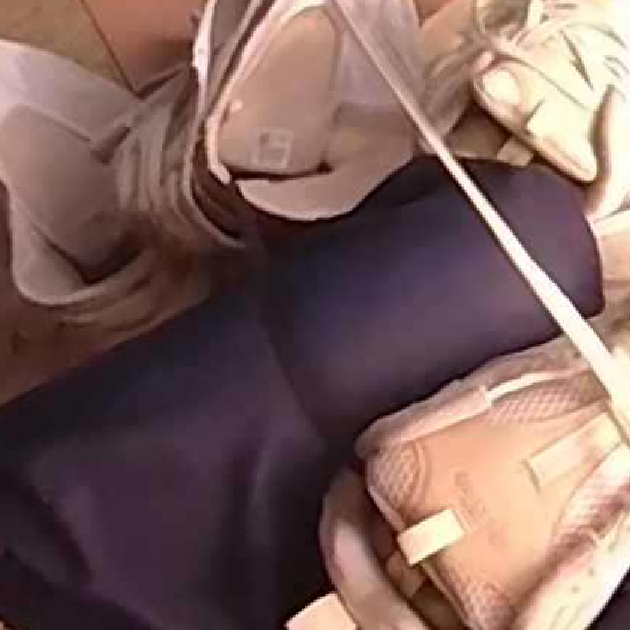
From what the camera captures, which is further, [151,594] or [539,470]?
[151,594]

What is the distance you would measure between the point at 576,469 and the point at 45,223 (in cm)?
50.3

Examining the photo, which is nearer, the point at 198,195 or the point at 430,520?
the point at 430,520

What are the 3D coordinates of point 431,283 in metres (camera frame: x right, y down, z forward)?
(0.047, -0.013, 0.470)

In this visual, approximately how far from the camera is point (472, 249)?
46.9 cm

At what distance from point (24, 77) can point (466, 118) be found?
13.74 inches

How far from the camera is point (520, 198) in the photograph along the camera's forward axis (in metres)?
0.486

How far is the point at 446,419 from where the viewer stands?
1.451ft

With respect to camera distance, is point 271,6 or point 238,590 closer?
point 238,590

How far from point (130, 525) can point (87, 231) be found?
1.326 ft

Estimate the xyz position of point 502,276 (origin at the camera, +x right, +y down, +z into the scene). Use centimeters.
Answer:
(7.4, -1.5, 46.6)

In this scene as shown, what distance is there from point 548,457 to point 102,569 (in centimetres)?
18.3

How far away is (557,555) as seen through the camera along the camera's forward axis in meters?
0.429

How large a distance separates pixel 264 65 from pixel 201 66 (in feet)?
0.190

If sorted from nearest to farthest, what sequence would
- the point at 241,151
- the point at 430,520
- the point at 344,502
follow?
the point at 430,520 < the point at 344,502 < the point at 241,151

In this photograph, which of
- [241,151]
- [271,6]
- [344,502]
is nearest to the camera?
[344,502]

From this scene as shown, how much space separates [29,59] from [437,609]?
0.518 metres

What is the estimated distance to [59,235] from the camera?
2.764 feet

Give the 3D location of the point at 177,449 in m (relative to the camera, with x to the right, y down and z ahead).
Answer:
(-0.054, 0.053, 0.485)

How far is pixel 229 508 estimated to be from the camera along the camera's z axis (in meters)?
0.483

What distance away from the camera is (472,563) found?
0.432m

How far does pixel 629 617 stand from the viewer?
0.468 meters

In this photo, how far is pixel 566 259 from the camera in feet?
1.605
